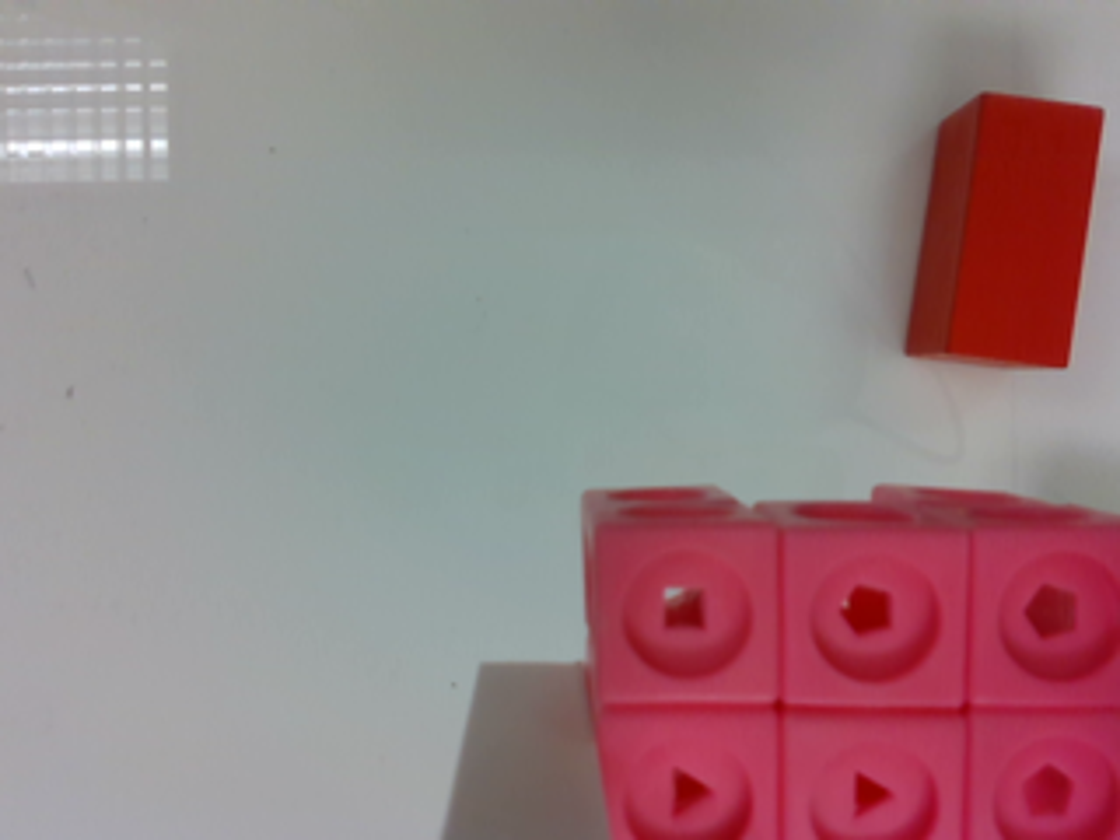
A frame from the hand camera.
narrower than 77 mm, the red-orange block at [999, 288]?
yes

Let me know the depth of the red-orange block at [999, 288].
0.245 m

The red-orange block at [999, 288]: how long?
0.060 m

